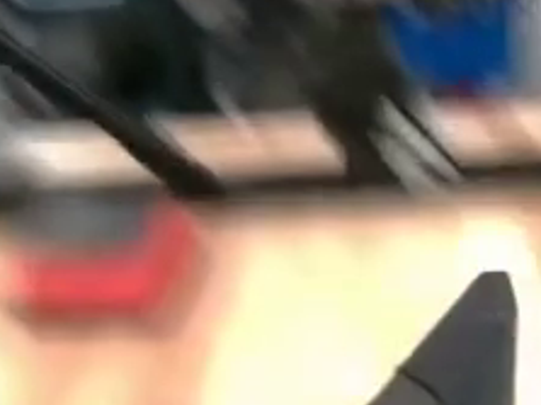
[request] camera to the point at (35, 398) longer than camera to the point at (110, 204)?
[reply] no
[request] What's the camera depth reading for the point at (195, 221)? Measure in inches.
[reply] The point at (195, 221) sits about 28.1 inches away.
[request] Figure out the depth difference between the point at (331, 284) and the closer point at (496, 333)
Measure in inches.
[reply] Roughly 20.6 inches.
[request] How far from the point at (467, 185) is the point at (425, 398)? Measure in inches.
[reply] It comes to 26.1 inches.
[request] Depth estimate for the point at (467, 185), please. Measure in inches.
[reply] I'd estimate 27.9 inches.
